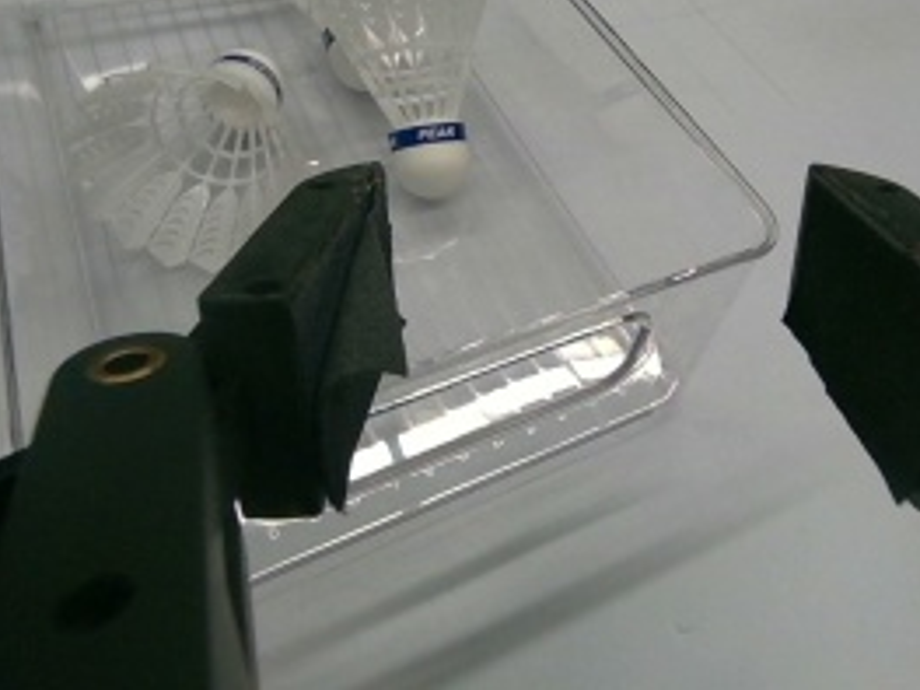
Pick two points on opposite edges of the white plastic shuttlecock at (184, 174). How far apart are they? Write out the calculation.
Actual size ≈ 6.3 cm
Edges: (165, 70), (202, 266)
Apparent size = √((202 - 165)² + (266 - 70)²) = 199 px
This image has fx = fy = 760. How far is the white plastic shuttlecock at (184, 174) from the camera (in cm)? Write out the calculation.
Depth = focal length · actual size / apparent size = 760 · 6.3 / 199 = 24.1 cm
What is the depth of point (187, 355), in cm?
7.4
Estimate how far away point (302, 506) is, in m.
0.081
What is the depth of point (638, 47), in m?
0.347
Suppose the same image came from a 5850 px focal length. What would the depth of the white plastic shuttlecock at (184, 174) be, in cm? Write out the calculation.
Depth = focal length · actual size / apparent size = 5850 · 6.3 / 199 = 185.2 cm
